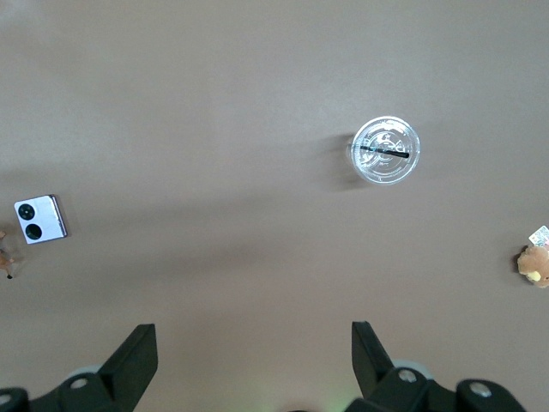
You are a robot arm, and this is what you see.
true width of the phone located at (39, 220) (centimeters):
8.0
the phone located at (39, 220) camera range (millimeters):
627
